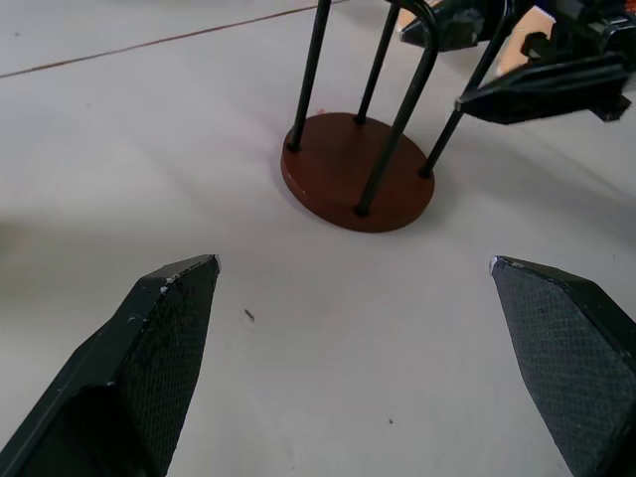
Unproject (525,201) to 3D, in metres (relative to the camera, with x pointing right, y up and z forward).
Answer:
(0.148, 0.027, 0.278)

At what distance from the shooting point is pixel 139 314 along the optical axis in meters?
0.067

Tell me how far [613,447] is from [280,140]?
0.240 metres

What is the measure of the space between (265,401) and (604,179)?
0.322 m

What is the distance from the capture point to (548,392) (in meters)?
0.078

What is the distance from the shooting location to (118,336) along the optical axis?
0.063m

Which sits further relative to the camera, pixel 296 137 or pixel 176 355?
pixel 296 137

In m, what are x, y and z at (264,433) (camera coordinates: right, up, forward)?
(-0.021, -0.078, 0.155)

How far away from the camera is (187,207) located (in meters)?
0.219

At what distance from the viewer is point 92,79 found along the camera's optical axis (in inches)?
10.45

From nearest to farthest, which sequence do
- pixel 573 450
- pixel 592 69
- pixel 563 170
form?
pixel 573 450
pixel 592 69
pixel 563 170

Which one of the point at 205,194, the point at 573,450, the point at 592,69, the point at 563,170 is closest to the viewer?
the point at 573,450

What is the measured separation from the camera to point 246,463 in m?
0.147

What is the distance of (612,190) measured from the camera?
0.311 m

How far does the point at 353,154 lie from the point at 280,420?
16.6cm

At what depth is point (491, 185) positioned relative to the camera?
281mm

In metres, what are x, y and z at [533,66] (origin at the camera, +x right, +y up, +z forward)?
(0.101, 0.081, 0.181)

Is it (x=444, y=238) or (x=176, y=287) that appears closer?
(x=176, y=287)

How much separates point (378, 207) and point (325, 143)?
2.32 inches

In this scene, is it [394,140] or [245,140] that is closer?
[394,140]

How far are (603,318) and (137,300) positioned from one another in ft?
0.267

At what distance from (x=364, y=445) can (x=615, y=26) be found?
21.6 cm

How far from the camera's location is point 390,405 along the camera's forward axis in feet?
0.569
